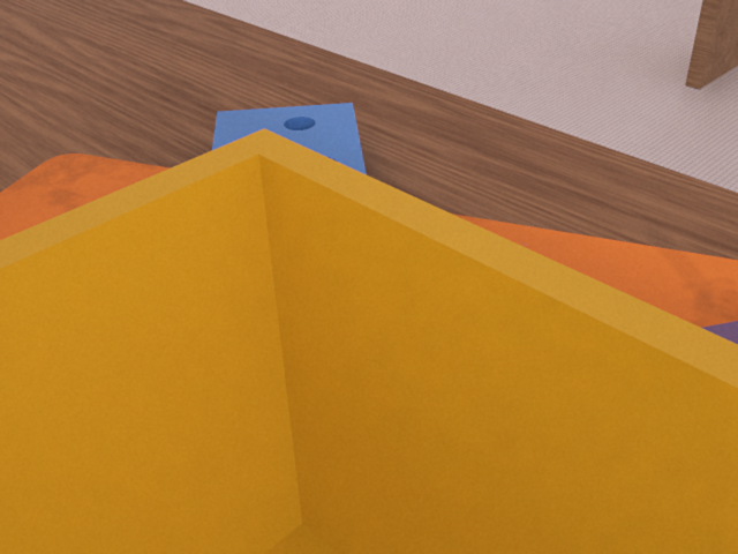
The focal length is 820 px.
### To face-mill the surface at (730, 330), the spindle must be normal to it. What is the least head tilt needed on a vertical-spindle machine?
0°

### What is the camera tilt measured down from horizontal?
36°

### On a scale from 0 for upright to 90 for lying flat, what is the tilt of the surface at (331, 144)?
90°

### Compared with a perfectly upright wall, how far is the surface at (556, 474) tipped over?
0°

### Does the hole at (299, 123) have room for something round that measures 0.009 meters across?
yes

